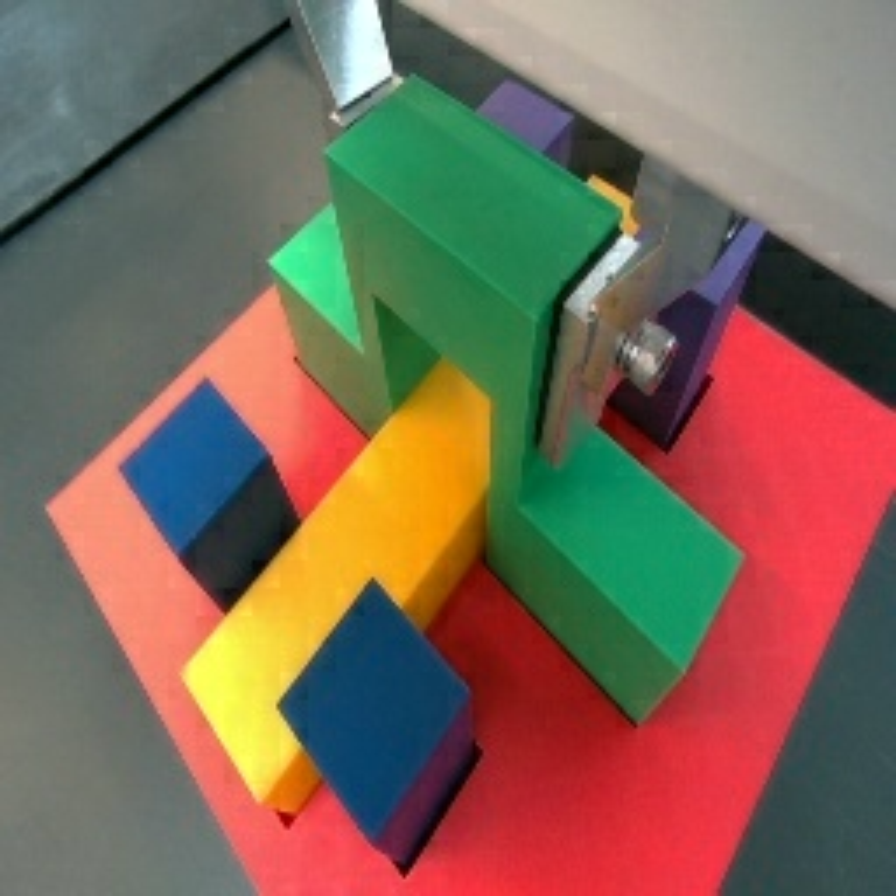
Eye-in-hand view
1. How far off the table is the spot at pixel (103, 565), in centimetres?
5.4 centimeters.
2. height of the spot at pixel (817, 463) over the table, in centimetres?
5.4 centimeters.
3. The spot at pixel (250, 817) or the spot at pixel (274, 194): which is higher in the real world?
The spot at pixel (250, 817).
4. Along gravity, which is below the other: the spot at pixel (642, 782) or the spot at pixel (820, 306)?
The spot at pixel (820, 306).
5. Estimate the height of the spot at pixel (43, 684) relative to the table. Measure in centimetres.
0.0 centimeters.
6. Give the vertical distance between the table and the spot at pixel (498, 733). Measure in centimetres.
5.3 centimeters.
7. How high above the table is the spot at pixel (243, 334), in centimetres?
5.3 centimeters.
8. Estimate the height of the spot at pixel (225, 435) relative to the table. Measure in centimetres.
10.8 centimeters.
